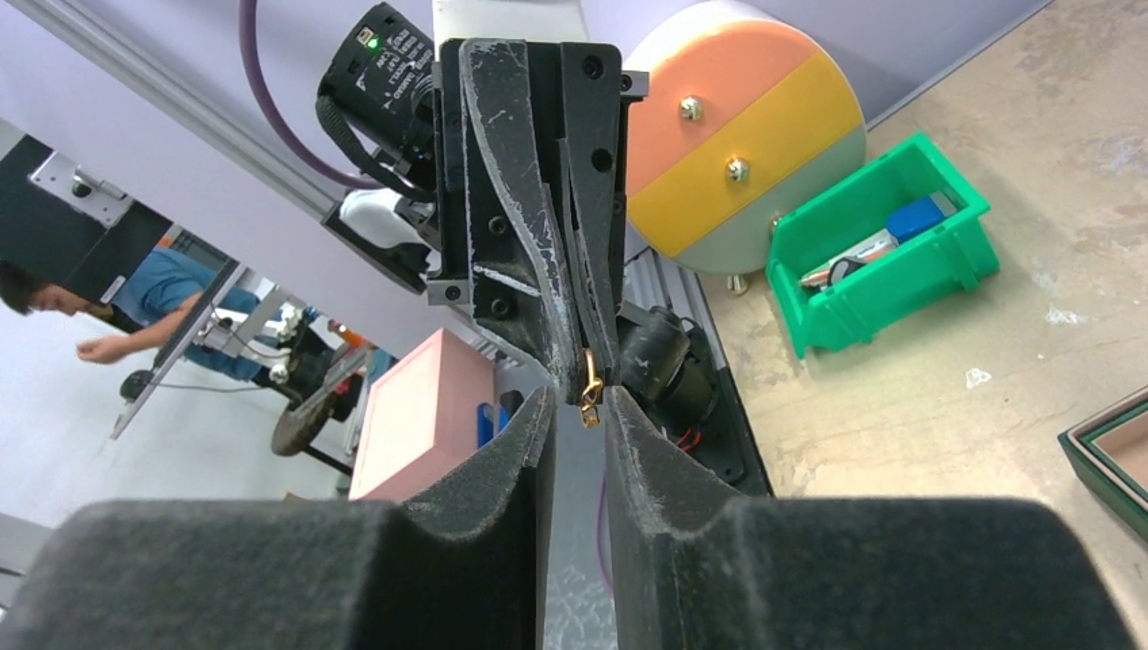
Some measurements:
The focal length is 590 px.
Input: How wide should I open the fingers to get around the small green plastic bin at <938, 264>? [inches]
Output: around 7.2 in
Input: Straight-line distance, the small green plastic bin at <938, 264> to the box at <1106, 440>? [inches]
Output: around 7.0 in
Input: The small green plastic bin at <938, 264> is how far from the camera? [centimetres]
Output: around 45.4 cm
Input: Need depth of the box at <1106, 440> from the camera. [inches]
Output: around 12.5 in
